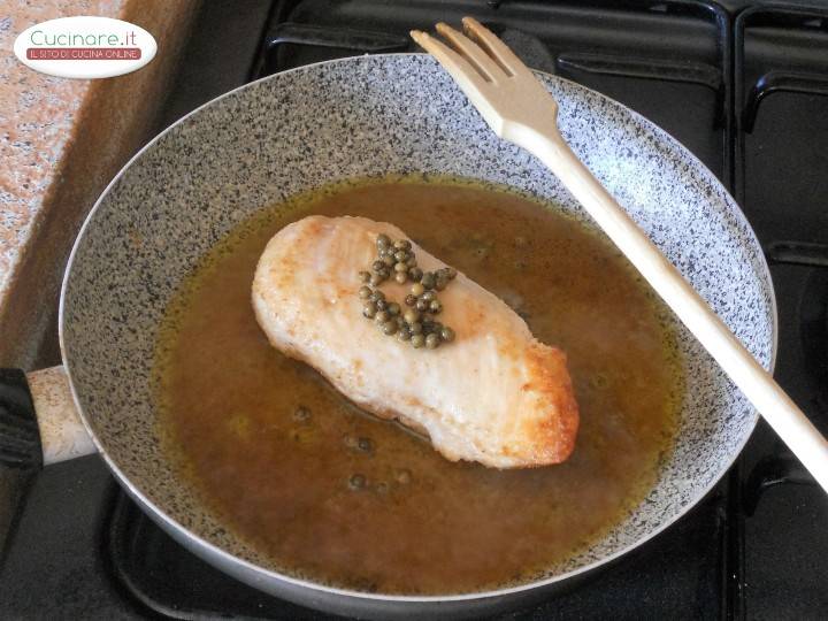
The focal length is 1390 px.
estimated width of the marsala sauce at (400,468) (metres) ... 0.210
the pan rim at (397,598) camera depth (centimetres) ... 47.8
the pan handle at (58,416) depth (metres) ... 0.510
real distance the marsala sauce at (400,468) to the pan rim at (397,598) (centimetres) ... 8.4
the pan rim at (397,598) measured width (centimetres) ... 25.1
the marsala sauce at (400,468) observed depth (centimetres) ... 55.4
